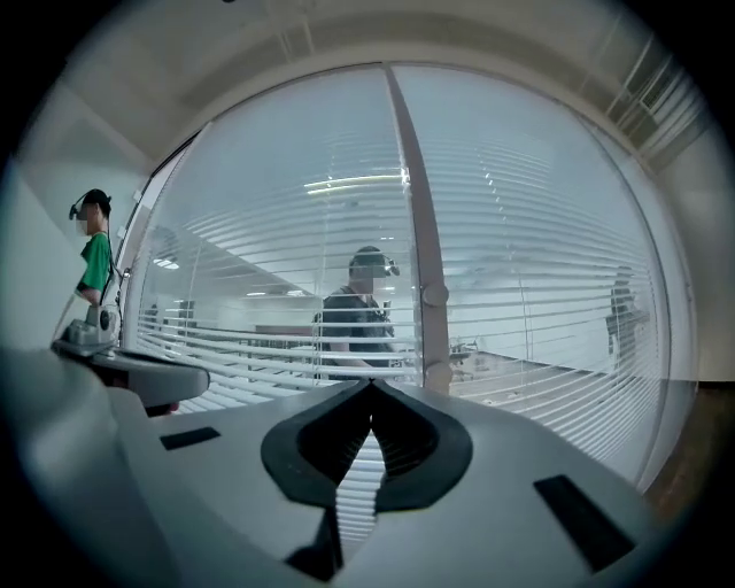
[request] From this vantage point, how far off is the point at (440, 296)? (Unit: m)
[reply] roughly 0.211 m
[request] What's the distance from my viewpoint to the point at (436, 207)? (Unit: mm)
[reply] roughly 242 mm
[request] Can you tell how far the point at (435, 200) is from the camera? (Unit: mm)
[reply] roughly 245 mm
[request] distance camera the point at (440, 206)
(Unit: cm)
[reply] roughly 24.3 cm
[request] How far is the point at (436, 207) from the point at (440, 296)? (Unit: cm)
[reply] roughly 14.2 cm
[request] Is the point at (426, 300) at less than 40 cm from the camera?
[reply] yes
